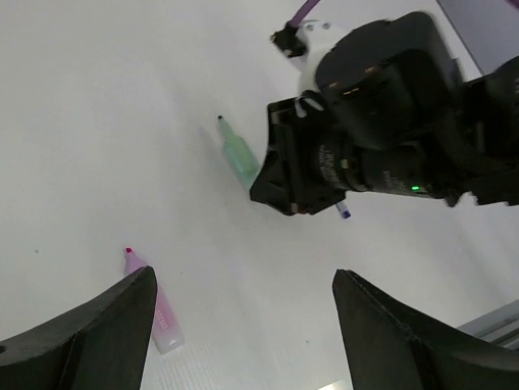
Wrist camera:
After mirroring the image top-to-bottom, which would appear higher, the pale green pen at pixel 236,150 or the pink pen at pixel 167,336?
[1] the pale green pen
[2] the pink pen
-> 2
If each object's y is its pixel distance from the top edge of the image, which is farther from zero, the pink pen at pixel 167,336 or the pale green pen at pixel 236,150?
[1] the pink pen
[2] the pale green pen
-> 1
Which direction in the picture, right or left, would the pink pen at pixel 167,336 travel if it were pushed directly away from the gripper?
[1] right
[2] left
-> 2
